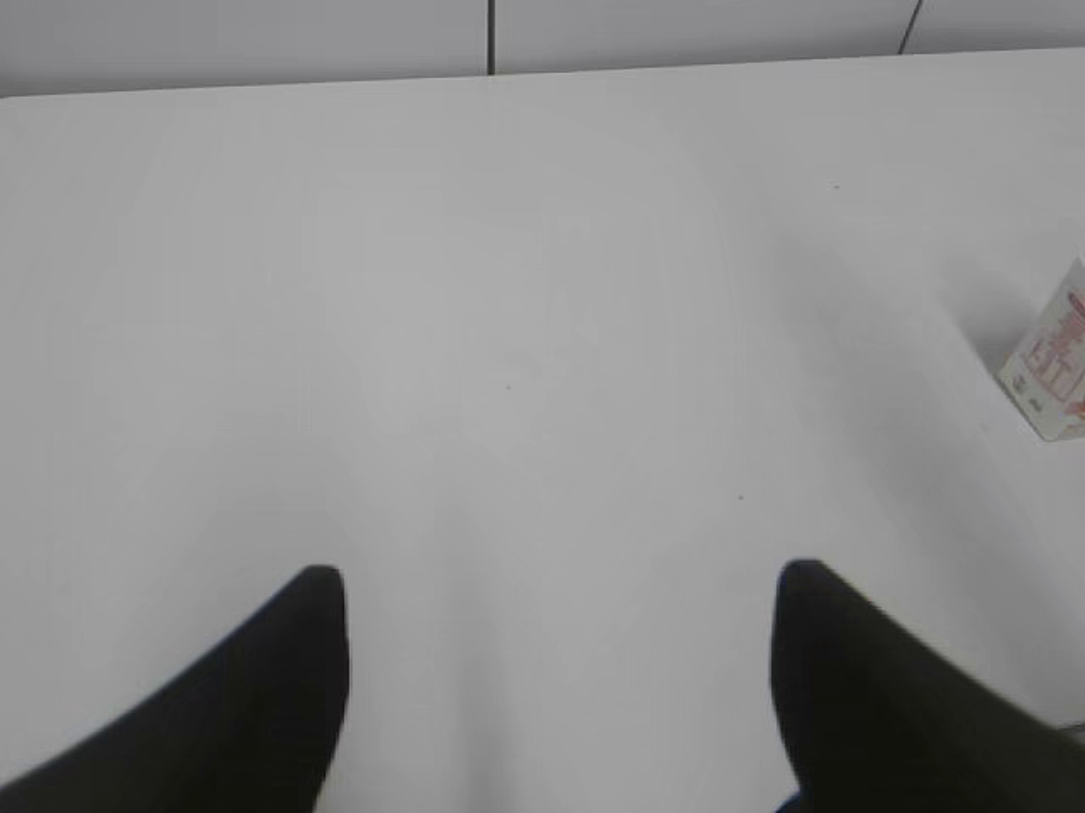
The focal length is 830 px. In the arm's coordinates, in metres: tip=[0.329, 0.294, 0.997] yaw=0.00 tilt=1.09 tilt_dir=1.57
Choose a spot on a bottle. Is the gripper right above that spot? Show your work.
Bottle: pixel (1058, 358)
Where the gripper would land: below the picture
Offset right in the picture ≈ 0.268 m
Offset up in the picture ≈ 0.253 m
Picture right, in the arm's axes = (cos(yaw), sin(yaw)) = (cos(0.00), sin(0.00)) = (1.000, 0.000)
Picture up, in the arm's axes = (-sin(yaw), cos(yaw)) = (0.000, 1.000)
Move = offset right × picture right + offset up × picture up = 0.268 × (1.000, 0.000) + 0.253 × (0.000, 1.000) = (0.268, 0.253) m
Goal = tip + move = (0.329, 0.294) + (0.268, 0.253) = (0.597, 0.547) m
Distance to move = √(0.268² + 0.253²) = 0.369 m
Lined up (within 0.02 m)? 0.369 ≥ 0.02, so no
